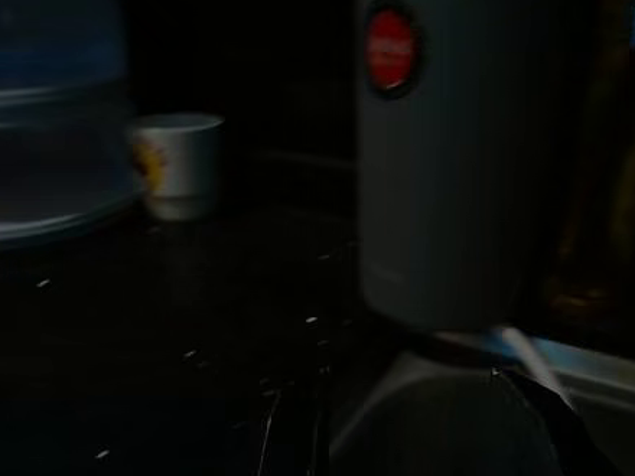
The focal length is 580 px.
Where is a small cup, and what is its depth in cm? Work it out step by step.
Position in the image: (176, 146)
Edge pixels: (137, 166), (217, 166)
Size in the image = 217 - 137 = 80 px
Real size ≈ 6.6 cm
Depth = focal length · real size / size in the image = 580 · 6.6 / 80 = 47.9 cm
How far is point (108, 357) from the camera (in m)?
0.32
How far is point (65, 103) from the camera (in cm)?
44.4
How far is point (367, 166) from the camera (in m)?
0.34
